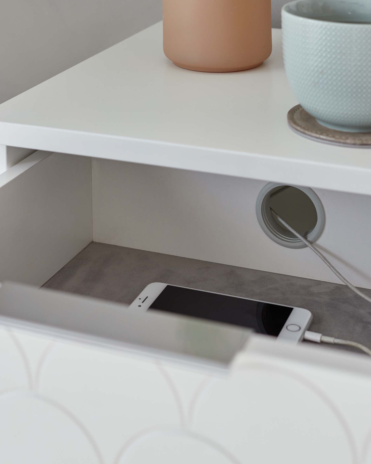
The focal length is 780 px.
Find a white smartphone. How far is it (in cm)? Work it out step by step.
Position in the image: (226, 310)
Edge pixels: (140, 294), (308, 325)
Size in the image = sqrt((308 - 140)^2 + (325 - 294)^2) = 171 px
True size: about 13.3 cm
Depth = focal length * true size / size in the image = 780 * 13.3 / 171 = 60.7 cm
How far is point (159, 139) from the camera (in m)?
0.523
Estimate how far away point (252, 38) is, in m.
0.621
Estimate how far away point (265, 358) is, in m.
0.378
